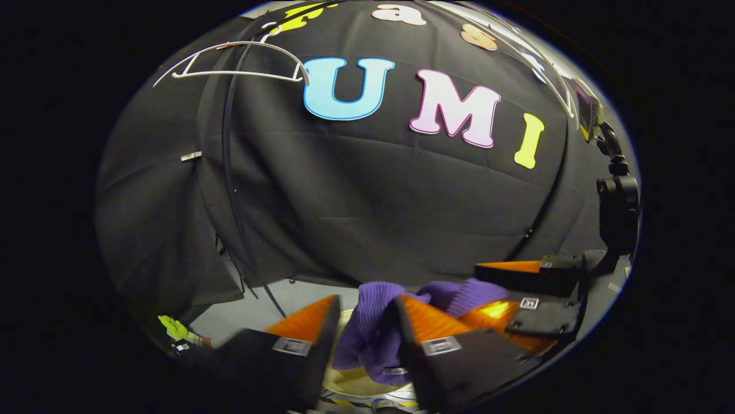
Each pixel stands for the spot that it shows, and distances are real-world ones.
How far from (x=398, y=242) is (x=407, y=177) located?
1.023ft

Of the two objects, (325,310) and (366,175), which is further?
(366,175)

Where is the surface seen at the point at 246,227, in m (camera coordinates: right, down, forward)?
(-0.595, 0.101, 0.767)

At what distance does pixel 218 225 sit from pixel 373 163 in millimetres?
840

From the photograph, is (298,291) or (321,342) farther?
(298,291)

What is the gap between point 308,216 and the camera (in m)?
0.704

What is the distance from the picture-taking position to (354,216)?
0.692 m

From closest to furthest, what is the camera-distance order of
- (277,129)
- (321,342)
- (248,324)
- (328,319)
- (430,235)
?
(321,342)
(328,319)
(277,129)
(430,235)
(248,324)

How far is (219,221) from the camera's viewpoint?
701mm

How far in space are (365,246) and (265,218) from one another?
0.471 metres

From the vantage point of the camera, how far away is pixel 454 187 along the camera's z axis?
1.963 feet

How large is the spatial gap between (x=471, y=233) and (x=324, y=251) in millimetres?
666

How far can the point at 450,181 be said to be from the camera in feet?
1.939

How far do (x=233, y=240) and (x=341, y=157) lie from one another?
766 mm

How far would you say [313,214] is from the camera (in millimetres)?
697

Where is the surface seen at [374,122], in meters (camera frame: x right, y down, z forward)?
(0.023, -0.308, 0.516)

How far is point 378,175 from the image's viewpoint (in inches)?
23.70

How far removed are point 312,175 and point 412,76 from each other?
0.521 metres

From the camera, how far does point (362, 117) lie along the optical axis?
1.664 ft

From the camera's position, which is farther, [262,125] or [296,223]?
[296,223]

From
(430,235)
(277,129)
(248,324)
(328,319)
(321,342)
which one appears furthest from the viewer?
(248,324)

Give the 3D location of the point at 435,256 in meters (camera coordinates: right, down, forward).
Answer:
(0.312, 0.240, 0.767)

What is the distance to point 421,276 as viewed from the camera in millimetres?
847
